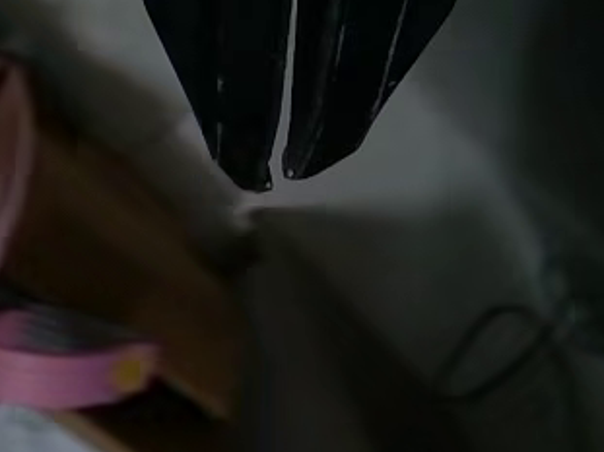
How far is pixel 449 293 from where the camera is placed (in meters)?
0.86

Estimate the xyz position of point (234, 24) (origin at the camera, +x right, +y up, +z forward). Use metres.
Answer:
(-0.007, 0.021, 0.080)

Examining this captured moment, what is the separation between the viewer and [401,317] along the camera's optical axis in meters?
0.85

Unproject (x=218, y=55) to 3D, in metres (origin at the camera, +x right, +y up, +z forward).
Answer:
(-0.009, 0.018, 0.083)

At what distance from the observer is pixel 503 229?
838 millimetres

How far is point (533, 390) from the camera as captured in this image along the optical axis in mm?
874

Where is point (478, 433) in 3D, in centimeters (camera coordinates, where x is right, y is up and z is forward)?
(19.1, -22.7, 85.3)

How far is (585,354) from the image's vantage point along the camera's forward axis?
2.829ft

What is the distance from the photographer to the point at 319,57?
3.48 inches

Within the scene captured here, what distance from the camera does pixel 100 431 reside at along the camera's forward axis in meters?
0.37

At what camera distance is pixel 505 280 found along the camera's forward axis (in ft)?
2.82

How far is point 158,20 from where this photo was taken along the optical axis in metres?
0.08
